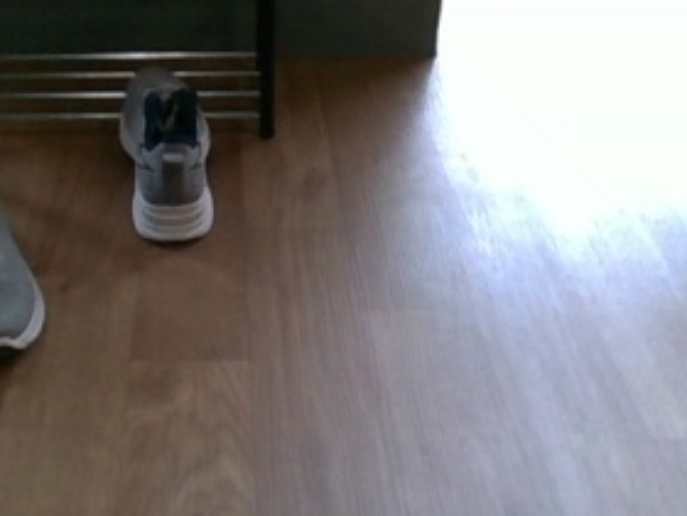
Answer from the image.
Prompt: Give me the range from the camera to the spot at (x=410, y=185). [mm]
Response: 1171 millimetres.

Prompt: The spot at (x=582, y=232) and the spot at (x=136, y=74): which is further from the camera?
Response: The spot at (x=136, y=74).

Prompt: Work out how far the spot at (x=599, y=229) is from the camera's viewpoint. [mm]
Response: 1120 millimetres.

